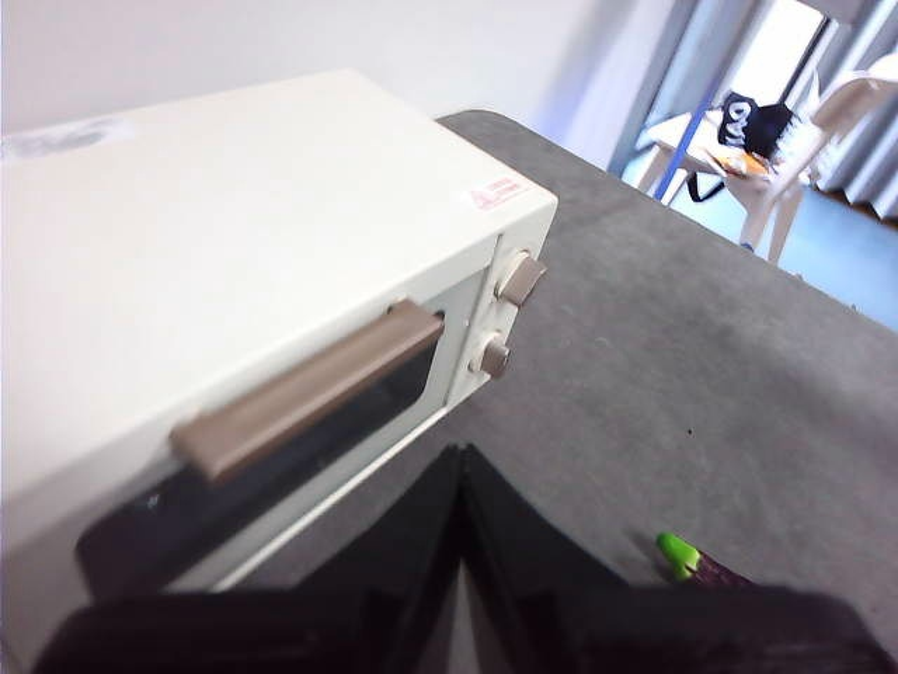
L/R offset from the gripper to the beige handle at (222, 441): 0.092 m to the left
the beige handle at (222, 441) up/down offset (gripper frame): 0.053 m down
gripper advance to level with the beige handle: 0.112 m
